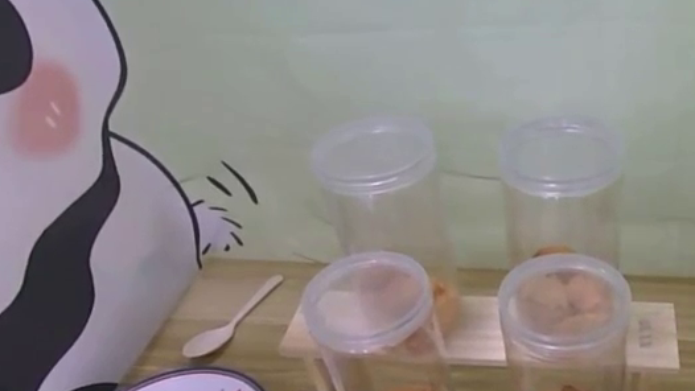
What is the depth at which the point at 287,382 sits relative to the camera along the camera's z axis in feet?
2.313

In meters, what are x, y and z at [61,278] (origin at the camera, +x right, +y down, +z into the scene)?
(-0.242, 0.082, 0.674)

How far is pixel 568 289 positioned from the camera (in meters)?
0.461

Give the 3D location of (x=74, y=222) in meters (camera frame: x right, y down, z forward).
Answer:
(-0.239, 0.028, 0.697)

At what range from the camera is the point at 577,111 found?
60.3cm

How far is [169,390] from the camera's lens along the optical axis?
2.440ft

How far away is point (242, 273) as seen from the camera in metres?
0.908

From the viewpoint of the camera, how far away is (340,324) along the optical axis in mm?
513

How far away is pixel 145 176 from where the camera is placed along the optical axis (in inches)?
31.26

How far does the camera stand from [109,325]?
29.90 inches

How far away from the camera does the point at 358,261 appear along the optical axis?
1.374 ft
